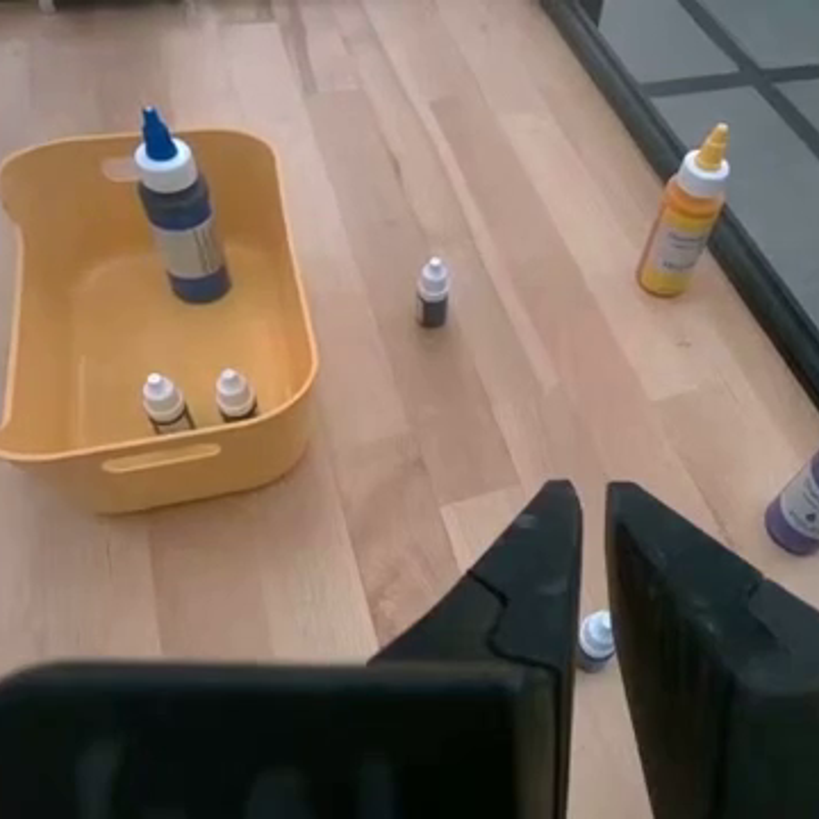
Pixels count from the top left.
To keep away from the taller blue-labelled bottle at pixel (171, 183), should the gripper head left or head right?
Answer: right
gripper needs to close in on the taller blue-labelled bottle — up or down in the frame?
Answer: up
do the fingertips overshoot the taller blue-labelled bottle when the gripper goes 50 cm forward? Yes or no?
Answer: yes
